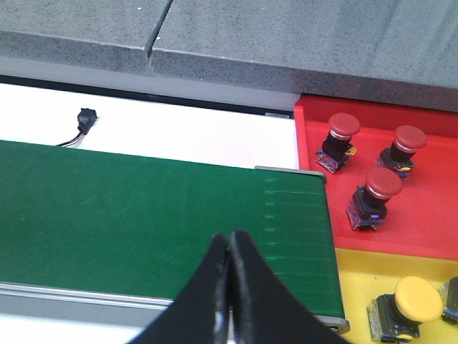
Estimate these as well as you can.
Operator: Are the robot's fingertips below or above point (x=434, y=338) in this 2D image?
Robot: Above.
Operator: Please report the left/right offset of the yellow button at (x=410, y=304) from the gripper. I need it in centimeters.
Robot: Right by 14.4 centimeters.
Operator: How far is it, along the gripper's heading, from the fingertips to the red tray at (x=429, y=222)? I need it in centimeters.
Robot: 28.6 centimeters.
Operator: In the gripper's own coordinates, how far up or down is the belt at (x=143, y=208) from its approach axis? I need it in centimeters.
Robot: Down by 8.6 centimeters.
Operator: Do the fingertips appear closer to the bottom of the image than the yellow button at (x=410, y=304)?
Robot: No.
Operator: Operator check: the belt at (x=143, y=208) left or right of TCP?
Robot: Left.
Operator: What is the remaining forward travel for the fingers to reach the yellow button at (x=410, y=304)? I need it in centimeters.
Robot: 13.2 centimeters.
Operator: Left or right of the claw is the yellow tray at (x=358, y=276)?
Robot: Right.
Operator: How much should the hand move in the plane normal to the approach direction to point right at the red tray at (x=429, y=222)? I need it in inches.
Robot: Right by 9.5 inches and down by 5.8 inches.
